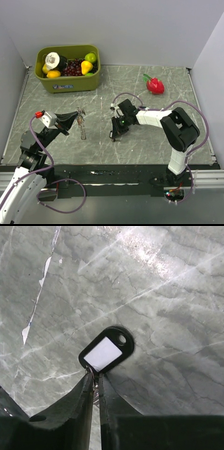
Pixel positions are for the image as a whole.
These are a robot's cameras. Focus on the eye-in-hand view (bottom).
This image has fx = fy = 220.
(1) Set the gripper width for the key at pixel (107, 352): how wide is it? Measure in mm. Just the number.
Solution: 22
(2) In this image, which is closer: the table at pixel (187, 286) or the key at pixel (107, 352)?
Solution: table
